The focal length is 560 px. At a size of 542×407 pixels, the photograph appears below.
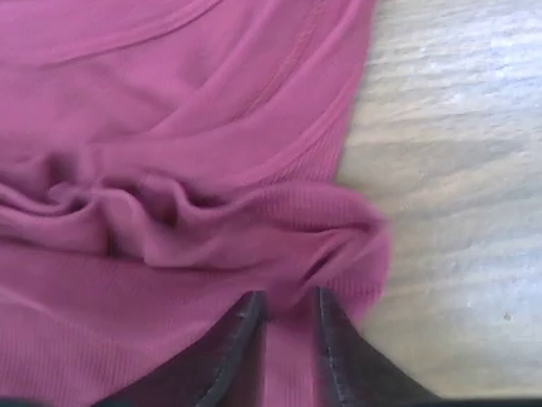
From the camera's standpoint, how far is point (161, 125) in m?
0.186

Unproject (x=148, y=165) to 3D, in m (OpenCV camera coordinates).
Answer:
(-0.040, -0.012, 0.188)

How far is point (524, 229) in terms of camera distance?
18.0 cm

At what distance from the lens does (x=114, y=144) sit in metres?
0.190

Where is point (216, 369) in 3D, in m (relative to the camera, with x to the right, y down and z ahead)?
(-0.009, 0.027, 0.090)

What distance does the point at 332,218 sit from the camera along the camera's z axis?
180mm

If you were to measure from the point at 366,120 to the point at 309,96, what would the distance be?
0.021 m

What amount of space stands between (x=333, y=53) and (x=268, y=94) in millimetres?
24

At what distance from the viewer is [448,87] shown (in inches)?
7.00

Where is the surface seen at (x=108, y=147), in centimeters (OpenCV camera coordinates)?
(-5.3, -1.8, 19.0)

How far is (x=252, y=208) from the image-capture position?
18.2 centimetres

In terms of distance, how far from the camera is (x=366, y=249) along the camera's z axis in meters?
0.178

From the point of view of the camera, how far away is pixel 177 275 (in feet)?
0.622

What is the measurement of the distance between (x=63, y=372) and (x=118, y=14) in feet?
0.405

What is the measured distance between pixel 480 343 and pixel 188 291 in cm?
10.2

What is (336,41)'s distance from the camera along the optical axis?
17.1cm
